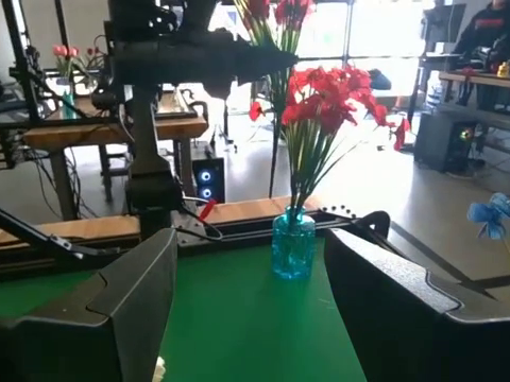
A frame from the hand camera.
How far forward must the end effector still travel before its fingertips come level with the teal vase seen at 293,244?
0.343 m.
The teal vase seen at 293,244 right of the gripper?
Yes.
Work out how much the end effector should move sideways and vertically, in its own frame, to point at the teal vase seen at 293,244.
Right: 0.086 m; down: 0.197 m.
